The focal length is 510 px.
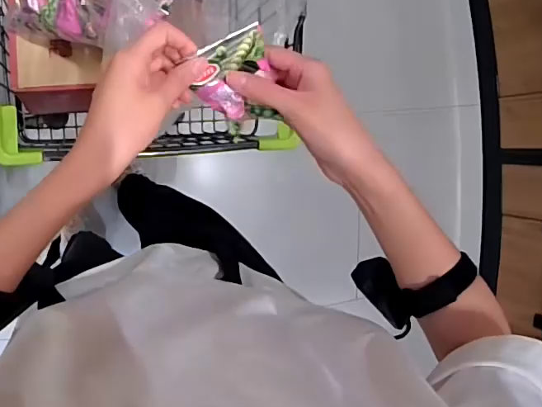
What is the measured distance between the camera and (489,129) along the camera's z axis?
6.234ft

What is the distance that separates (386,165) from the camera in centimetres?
36.3

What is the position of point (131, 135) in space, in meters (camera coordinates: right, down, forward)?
(-0.092, -0.044, 0.324)

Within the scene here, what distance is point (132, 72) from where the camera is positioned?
32.3 cm

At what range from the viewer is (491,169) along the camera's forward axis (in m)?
1.853

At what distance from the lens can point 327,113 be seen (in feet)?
1.173

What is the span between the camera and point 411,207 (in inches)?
14.40

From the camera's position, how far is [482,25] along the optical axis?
6.039 feet

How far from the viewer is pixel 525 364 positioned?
30.2 centimetres

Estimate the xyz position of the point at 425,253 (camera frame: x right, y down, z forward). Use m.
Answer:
(0.117, 0.041, 0.372)

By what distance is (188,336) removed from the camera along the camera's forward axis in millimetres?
311

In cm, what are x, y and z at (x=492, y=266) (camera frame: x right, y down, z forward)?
(91.2, 28.8, 193.8)
